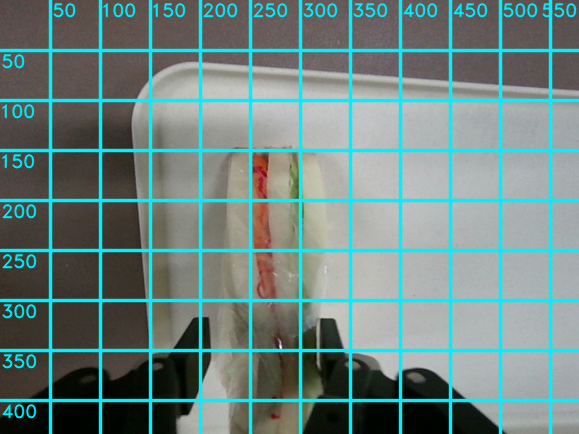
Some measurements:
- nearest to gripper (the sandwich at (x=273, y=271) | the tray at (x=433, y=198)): The sandwich.
